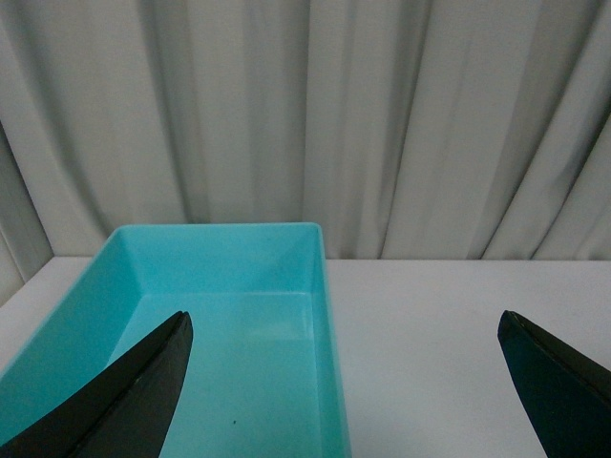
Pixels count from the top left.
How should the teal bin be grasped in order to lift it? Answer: By the rim, keeping it level.
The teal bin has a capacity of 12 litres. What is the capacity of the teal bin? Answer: The teal bin has a capacity of 12 litres.
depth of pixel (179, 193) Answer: 49.9 cm.
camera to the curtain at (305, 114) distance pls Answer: 45.3 cm.
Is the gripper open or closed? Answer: Open.
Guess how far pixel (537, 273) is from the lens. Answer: 55.1 cm.
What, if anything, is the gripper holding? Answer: Nothing.
